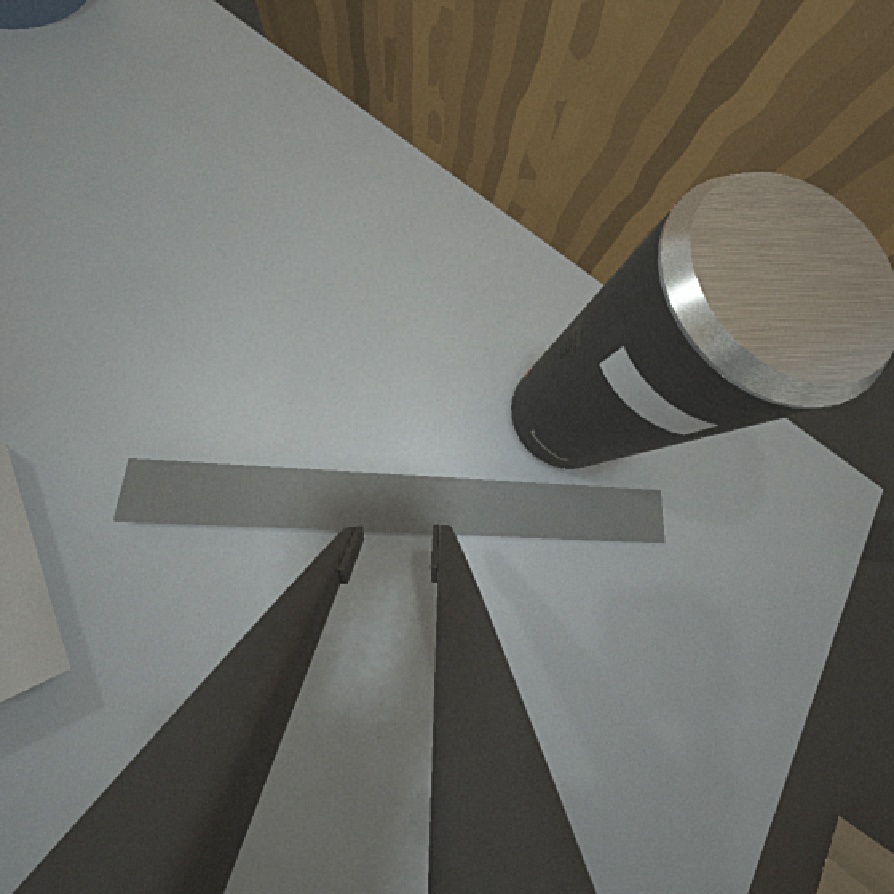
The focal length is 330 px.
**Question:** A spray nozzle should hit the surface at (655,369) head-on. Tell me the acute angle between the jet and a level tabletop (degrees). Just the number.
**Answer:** 0

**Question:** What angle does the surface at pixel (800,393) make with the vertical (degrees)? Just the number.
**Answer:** 45

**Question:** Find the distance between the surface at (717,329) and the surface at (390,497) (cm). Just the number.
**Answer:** 14.1

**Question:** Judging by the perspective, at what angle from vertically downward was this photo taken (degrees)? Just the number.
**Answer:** 13

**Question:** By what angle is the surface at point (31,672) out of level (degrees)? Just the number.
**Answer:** 90

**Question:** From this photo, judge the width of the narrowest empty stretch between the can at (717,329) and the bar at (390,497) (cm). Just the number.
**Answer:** 0.9

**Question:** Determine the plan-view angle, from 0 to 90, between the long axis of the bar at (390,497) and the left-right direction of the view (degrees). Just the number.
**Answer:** 3

